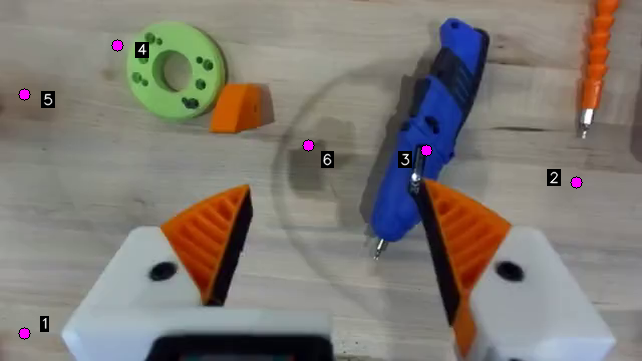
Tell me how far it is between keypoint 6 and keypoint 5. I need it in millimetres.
293 millimetres.

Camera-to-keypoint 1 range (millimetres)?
425 millimetres.

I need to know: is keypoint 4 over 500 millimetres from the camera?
No.

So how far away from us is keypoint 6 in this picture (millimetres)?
370 millimetres.

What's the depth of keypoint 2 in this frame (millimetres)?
366 millimetres.

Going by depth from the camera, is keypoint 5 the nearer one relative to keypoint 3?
No.

